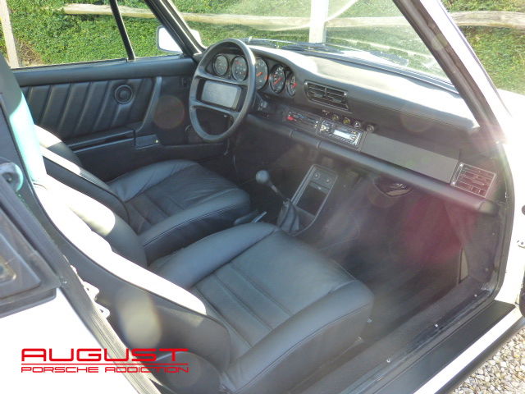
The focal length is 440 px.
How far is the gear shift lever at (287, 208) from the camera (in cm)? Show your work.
Edge pixels: (263, 169), (294, 233)
Real size ≈ 24.3 cm
Apparent size = √((294 - 263)² + (233 - 169)²) = 71 px
Depth = focal length × real size / apparent size = 440 × 24.3 / 71 = 150.6 cm
